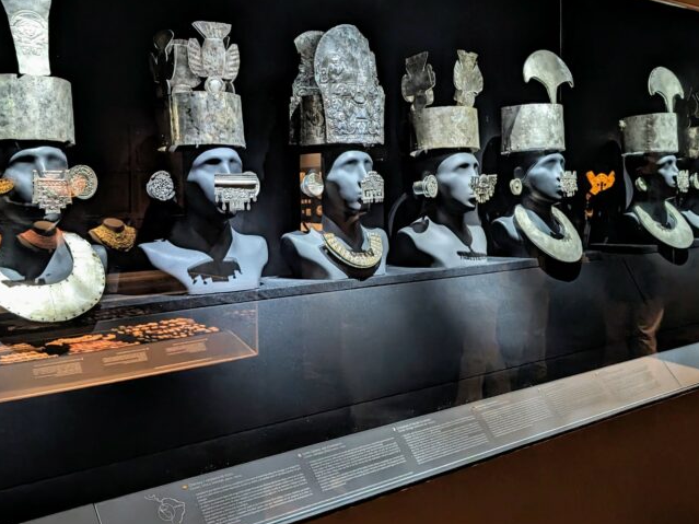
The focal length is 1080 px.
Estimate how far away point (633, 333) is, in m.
3.654
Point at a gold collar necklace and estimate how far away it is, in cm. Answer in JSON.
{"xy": [548, 240], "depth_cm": 337.4}
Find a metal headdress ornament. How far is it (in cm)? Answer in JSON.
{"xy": [33, 84], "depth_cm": 233.2}
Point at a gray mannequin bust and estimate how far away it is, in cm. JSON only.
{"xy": [209, 235], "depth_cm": 259.8}
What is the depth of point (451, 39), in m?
3.046
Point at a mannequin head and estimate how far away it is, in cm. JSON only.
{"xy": [208, 181], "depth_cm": 261.4}
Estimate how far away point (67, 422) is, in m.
2.373
